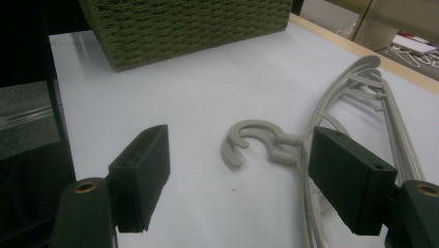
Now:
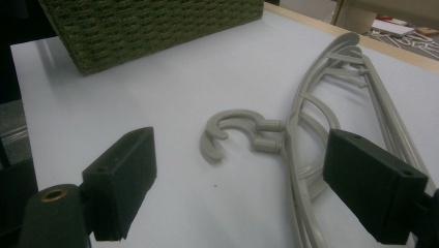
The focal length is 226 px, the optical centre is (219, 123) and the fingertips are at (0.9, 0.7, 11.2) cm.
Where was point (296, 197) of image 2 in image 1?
[308, 209]
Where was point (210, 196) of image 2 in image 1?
[229, 199]
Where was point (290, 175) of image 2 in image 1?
[304, 188]
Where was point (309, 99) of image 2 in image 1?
[326, 118]
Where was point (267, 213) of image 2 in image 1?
[280, 221]
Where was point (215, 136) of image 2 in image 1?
[236, 144]
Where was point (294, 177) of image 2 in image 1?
[307, 190]
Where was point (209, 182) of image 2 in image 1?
[228, 186]
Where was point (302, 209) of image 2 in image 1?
[313, 220]
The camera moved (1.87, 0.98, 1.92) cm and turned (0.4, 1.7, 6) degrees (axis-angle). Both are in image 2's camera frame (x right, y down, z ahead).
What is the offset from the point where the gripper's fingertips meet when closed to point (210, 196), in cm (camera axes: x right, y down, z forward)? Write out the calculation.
Match in image 1: (229, 199)
Lens distortion: small
With the camera's turn undone = (229, 199) rotated by (-0.4, -1.7, -6) degrees = (230, 200)
Shift in x = 230 - 210 = 20 px
Pixels from centre = 230 - 219 = 11 px
Depth = (focal length × move right - pixels from centre × move ahead) / shift = (226 × 1.87 - 11 × 1.92) / 20 = (422.62 - 21.12) / 20 = 401.5 / 20 = 20.1 cm
Right of the camera = (x - centre x) × depth / focal length = (210 - 219) × 20.1 / 226 = -0.8 cm
Down from the camera = (y - centre y) × depth / focal length = (196 - 123) × 20.1 / 226 = 6.5 cm
From the fingertips = (right, down, depth) - fingertips = (-0.8, 6.5, 20.1) - (0.9, 0.7, 11.2) = (-1.7, 5.8, 8.9) cm
Between the fingers? no
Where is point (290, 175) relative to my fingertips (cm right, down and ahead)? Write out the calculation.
Match in image 1: (304, 188)
Lens distortion: small
With the camera's turn undone = (304, 188) rotated by (-0.4, -1.7, -6) degrees = (303, 180)
Shift in x = 303 - 290 = 13 px
Pixels from centre = 303 - 219 = 84 px
Depth = (focal length × move right - pixels from centre × move ahead) / shift = (226 × 1.87 - 84 × 1.92) / 13 = (422.62 - 161.28) / 13 = 261.34 / 13 = 20.1 cm
Right of the camera = (x - centre x) × depth / focal length = (290 - 219) × 20.1 / 226 = 6.3 cm
Down from the camera = (y - centre y) × depth / focal length = (175 - 123) × 20.1 / 226 = 4.6 cm
From the fingertips = (right, down, depth) - fingertips = (6.3, 4.6, 20.1) - (0.9, 0.7, 11.2) = (5.4, 3.9, 8.9) cm
Between the fingers? no
